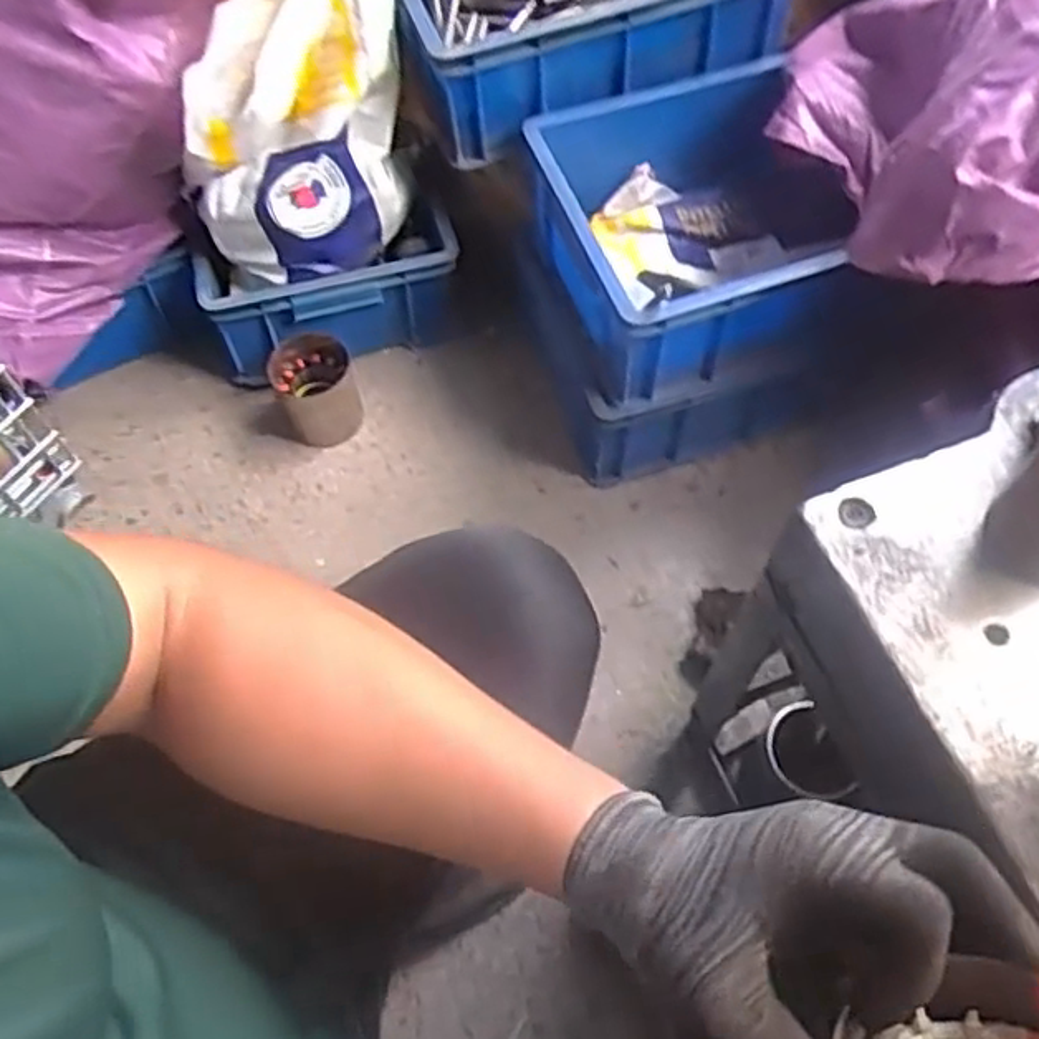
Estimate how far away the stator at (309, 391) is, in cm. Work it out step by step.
Opposite edges: (295, 336), (341, 444)
Actual size ≈ 13.7 cm
Size in the image = √((341 − 295)² + (444 − 336)²) = 117 px
Focal length ≈ 950 px
Depth = focal length × actual size ÷ size in the image = 950 × 13.7 ÷ 117 = 111.2 cm
